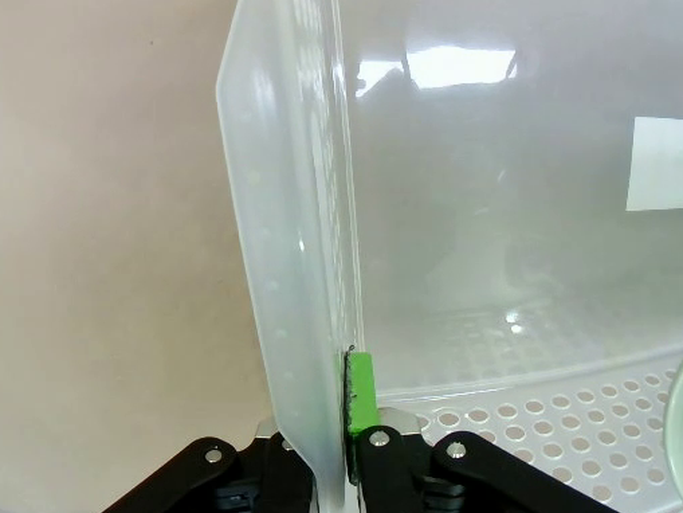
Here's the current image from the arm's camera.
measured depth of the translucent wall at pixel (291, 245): 8.7cm
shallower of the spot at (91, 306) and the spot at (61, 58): the spot at (61, 58)
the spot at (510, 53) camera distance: 16.1cm
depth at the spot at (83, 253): 19.0cm
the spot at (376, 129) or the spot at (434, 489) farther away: the spot at (376, 129)
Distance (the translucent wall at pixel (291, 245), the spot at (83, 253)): 14.5cm
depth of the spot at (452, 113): 17.1cm
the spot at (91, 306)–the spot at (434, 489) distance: 17.4cm
